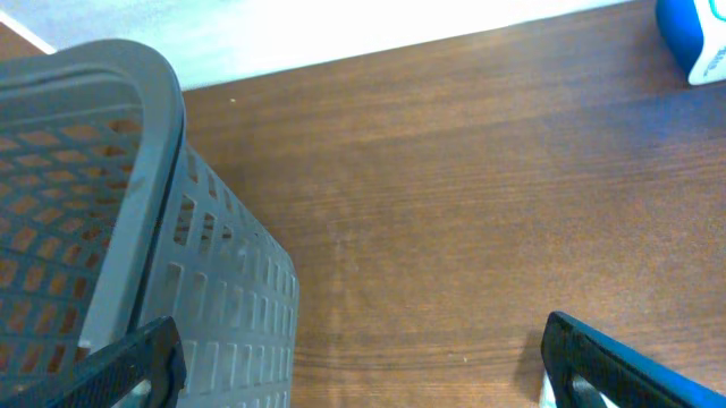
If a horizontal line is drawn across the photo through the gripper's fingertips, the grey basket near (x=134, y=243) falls above it.
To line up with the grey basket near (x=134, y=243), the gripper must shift left.
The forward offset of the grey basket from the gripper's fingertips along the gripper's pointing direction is 0.05 meters.
